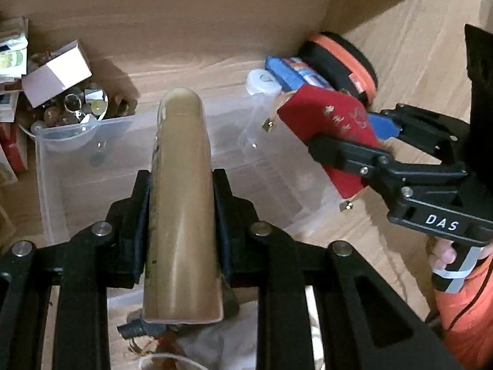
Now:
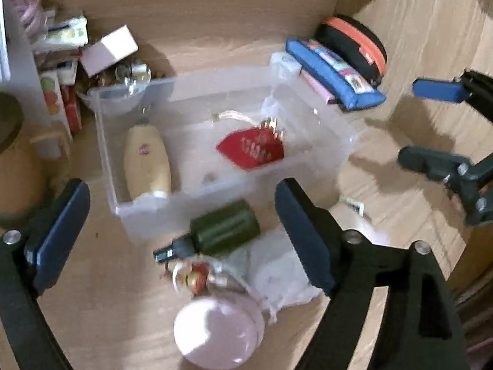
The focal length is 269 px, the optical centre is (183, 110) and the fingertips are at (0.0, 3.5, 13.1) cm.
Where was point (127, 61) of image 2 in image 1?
[79, 87]
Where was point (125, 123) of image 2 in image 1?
[78, 160]
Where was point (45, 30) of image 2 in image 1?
out of view
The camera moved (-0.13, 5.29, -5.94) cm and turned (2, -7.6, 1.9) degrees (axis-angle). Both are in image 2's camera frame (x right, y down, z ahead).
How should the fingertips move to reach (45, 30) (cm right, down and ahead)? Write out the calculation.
Match in image 1: out of view, so can't triangulate
Estimated depth ≈ 25.6 cm
Right of the camera ≈ -15.0 cm
Down from the camera ≈ -8.7 cm
From the fingertips = (right, down, depth) - fingertips = (-15.0, -8.7, 25.6) - (0.0, 3.5, 13.1) = (-15.0, -12.2, 12.5) cm
Would closing now pinch that exact spot? no
